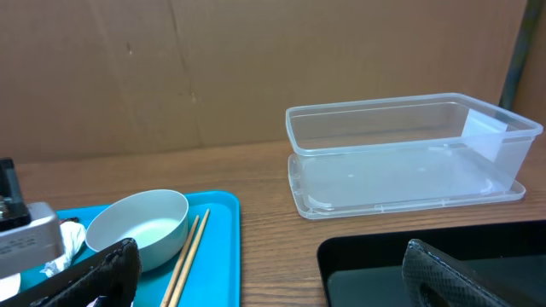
> if the hand moves 2 inches straight ahead, does it still fall short of the black tray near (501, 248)
Yes.
> What direction, left or right, puts the gripper in line with the black tray?
right
